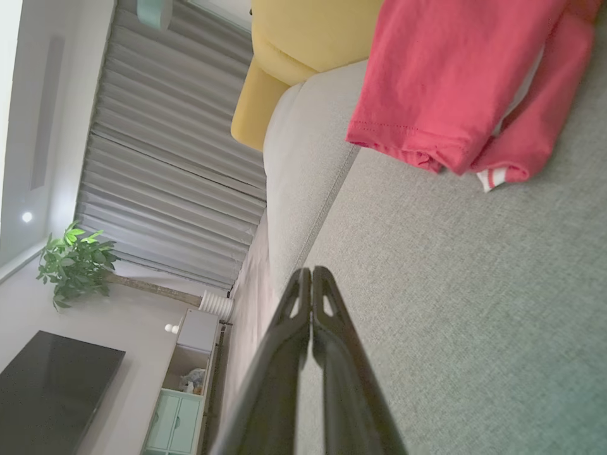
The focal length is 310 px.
The camera's distance to the dark screen near (36, 392) comes out to 2.1 m.
The spot at pixel (153, 150) appears at a camera distance of 3.5 m.
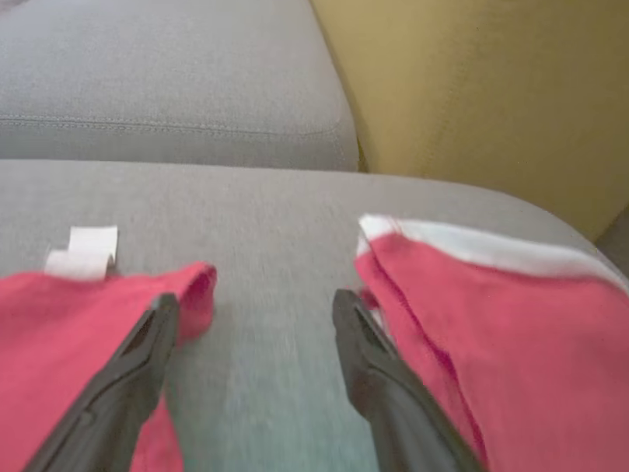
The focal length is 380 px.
The camera's distance to the yellow cushion near (490, 62) comes out to 0.4 m.
The small white tag near (86, 246) appears at a camera distance of 0.2 m.
